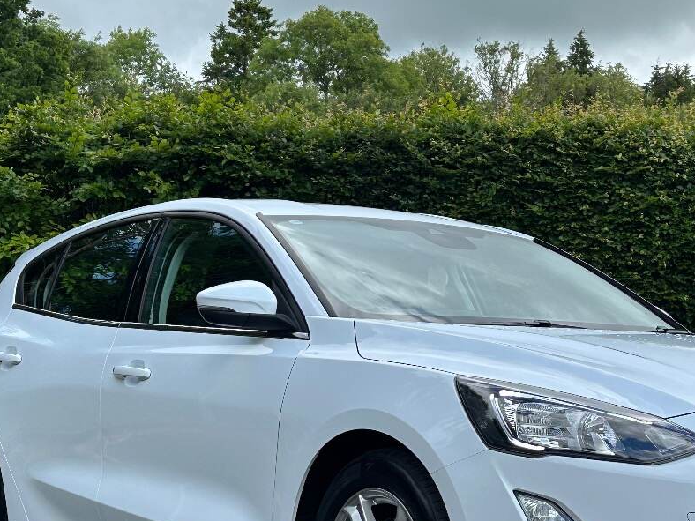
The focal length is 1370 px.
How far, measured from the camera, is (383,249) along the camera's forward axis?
18.0 feet

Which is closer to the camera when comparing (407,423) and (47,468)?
(407,423)

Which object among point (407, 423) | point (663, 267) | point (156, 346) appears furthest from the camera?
point (663, 267)

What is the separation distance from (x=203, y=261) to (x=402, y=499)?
179 centimetres

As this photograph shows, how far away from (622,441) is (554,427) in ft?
0.66

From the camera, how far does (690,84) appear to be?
7542 cm

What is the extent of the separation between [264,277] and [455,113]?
7.95m

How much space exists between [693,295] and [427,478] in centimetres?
877

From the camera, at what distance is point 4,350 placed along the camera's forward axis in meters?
6.55

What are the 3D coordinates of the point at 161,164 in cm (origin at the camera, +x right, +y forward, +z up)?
(-168, 1273, 87)

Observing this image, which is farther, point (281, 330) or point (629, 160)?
point (629, 160)

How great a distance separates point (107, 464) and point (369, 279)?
139 cm

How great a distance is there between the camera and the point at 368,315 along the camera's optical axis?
4902 millimetres

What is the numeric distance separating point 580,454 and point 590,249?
28.9 feet

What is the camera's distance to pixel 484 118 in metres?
12.9

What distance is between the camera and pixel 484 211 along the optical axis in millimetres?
12655

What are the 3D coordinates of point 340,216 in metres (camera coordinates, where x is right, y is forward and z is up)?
(-0.03, 5.73, 0.18)

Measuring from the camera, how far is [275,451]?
188 inches

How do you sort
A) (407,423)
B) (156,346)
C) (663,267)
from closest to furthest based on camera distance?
1. (407,423)
2. (156,346)
3. (663,267)

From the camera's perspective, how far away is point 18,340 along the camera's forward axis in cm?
649

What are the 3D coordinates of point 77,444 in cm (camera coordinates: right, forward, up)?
(-113, 587, -78)

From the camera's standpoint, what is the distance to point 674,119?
42.5ft

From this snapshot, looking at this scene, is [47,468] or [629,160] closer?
[47,468]
